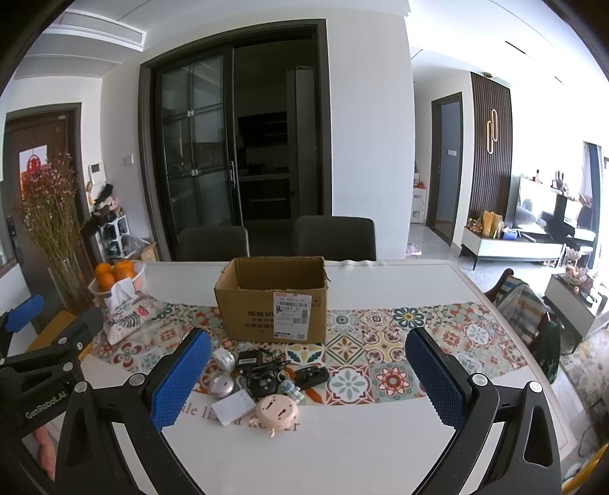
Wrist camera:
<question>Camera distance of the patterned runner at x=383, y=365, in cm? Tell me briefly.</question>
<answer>The camera sees the patterned runner at x=383, y=365 at a depth of 45 cm.</answer>
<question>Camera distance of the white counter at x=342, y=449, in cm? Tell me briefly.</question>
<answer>The camera sees the white counter at x=342, y=449 at a depth of 29 cm.</answer>
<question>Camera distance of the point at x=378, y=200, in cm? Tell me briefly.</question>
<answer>The camera sees the point at x=378, y=200 at a depth of 160 cm.</answer>
